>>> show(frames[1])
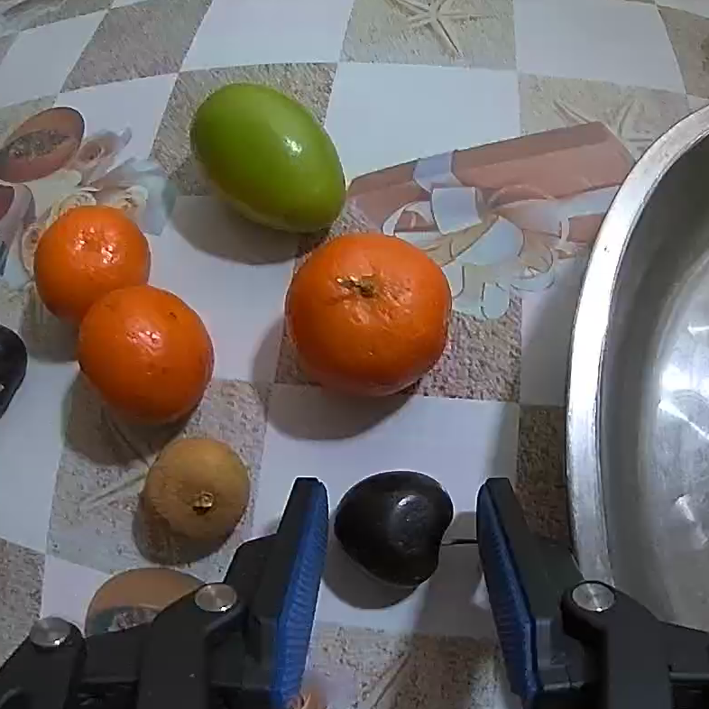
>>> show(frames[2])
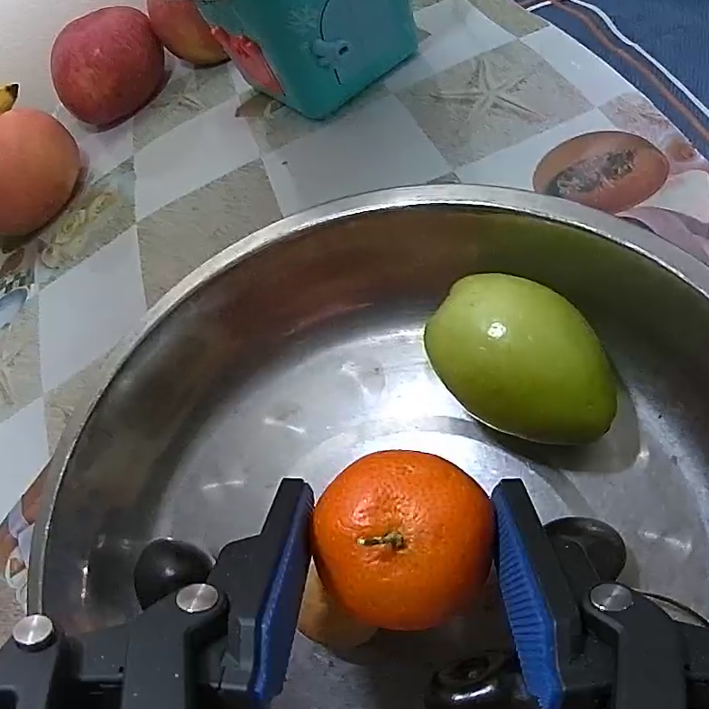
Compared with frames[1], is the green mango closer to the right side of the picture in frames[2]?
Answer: yes
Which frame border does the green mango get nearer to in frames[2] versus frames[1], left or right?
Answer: right
